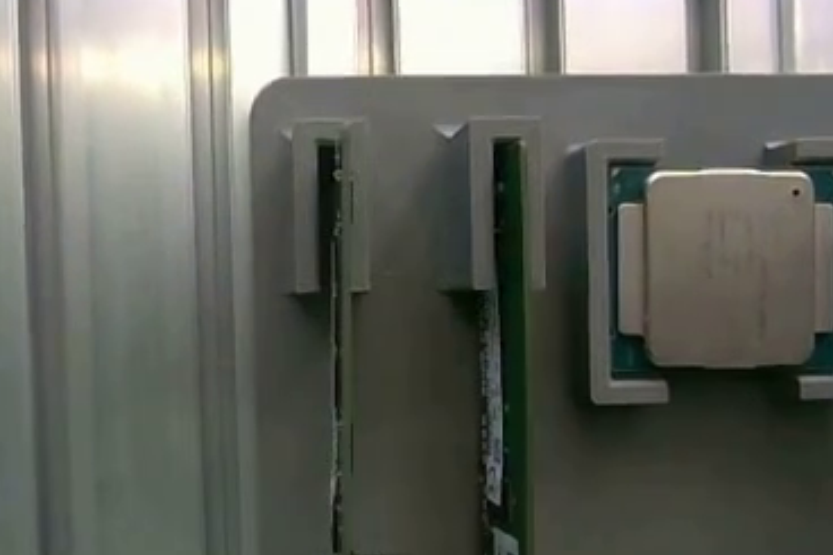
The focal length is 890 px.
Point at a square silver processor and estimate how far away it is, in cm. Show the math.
Location: (727, 229)
Edge pixels: (730, 171), (730, 368)
Size in the image = 368 - 171 = 197 px
Physical size ≈ 4.3 cm
Depth = focal length · physical size / size in the image = 890 · 4.3 / 197 = 19.4 cm
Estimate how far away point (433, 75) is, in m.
0.206
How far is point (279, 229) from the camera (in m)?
0.203
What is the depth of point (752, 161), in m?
0.207
